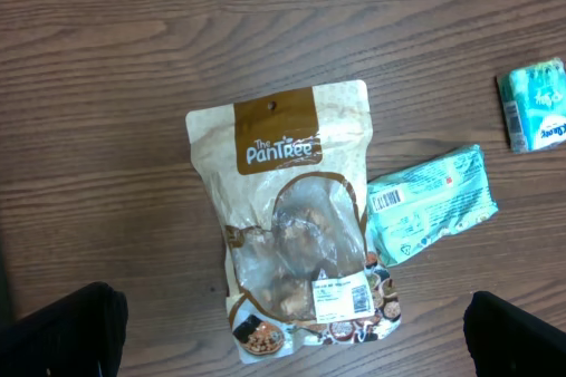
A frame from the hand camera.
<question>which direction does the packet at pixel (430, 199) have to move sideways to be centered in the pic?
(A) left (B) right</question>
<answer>A</answer>
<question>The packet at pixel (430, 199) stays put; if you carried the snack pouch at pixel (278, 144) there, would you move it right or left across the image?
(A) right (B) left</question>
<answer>A</answer>
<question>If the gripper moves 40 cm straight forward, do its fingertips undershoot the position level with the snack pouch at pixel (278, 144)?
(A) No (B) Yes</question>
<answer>A</answer>
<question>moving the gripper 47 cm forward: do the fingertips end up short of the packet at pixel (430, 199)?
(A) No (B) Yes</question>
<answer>A</answer>
